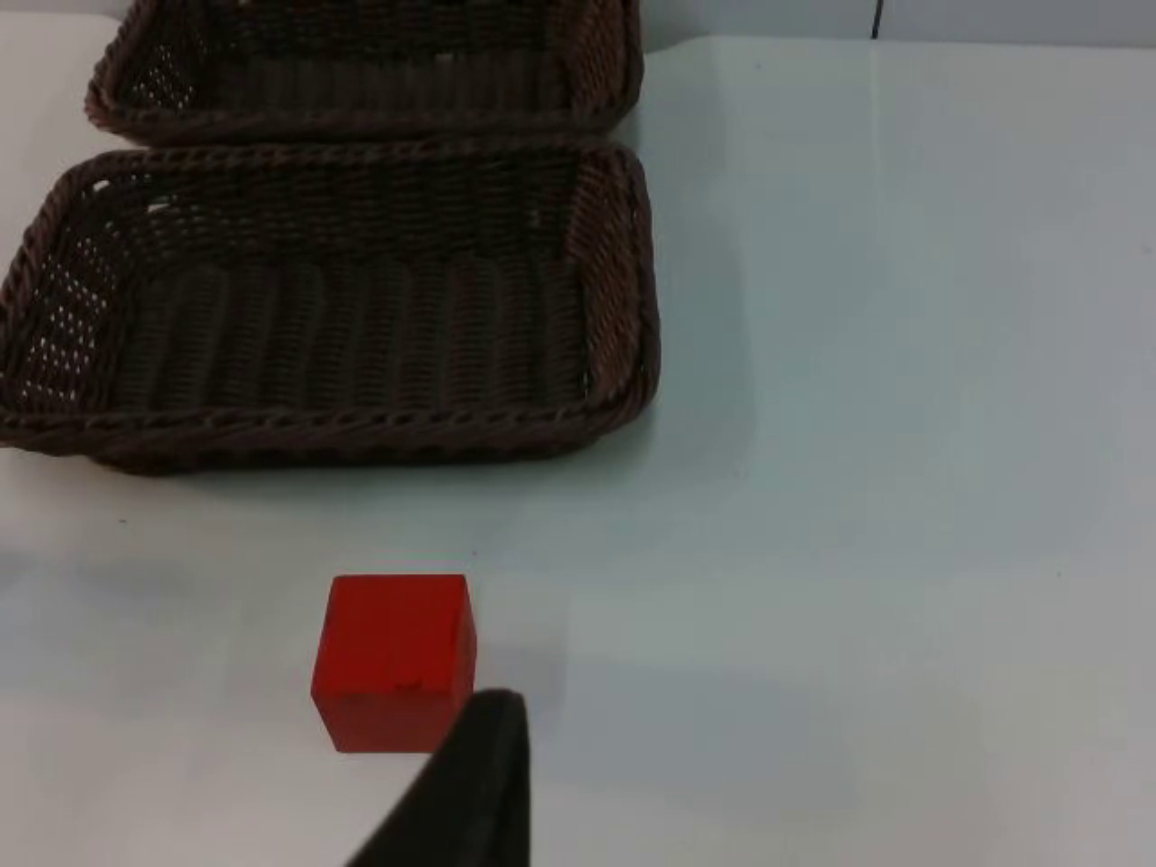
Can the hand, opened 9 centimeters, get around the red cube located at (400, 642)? Yes
